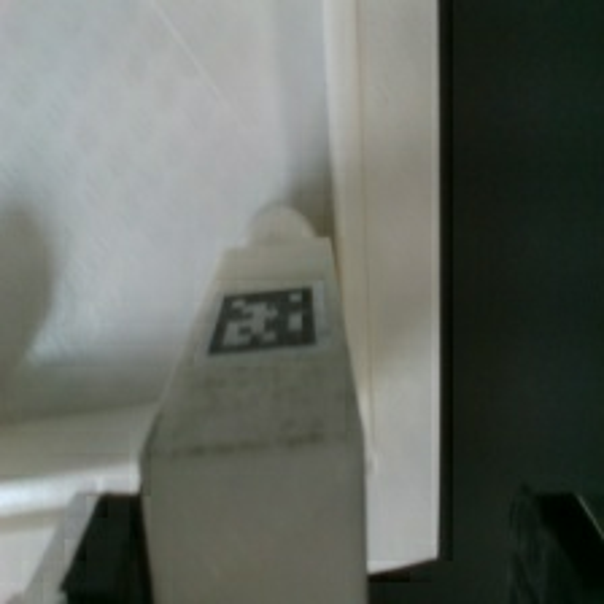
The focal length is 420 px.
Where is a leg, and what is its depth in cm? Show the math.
Position in the image: (262, 405)
Edge pixels: (160, 405), (357, 405)
Size in the image = 357 - 160 = 197 px
Real size ≈ 2.7 cm
Depth = focal length × real size / size in the image = 420 × 2.7 / 197 = 5.8 cm
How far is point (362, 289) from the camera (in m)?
0.119
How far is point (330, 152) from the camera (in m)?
0.138
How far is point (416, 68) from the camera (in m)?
0.110
